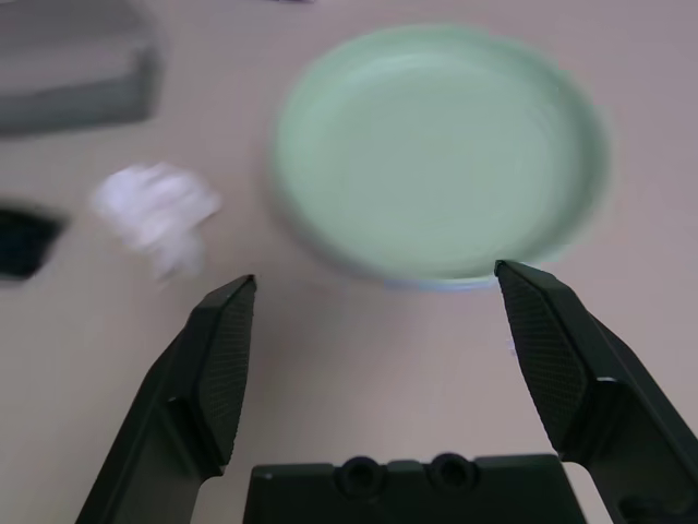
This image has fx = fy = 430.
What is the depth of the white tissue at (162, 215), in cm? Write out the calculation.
Real size ≈ 6.5 cm
Edges: (130, 247), (201, 179)
Size in the image = √((201 - 130)² + (247 - 179)²) = 98 px
Depth = focal length × real size / size in the image = 430 × 6.5 / 98 = 28.5 cm
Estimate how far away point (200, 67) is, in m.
0.328
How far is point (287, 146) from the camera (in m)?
0.272
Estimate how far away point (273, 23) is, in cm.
33.5
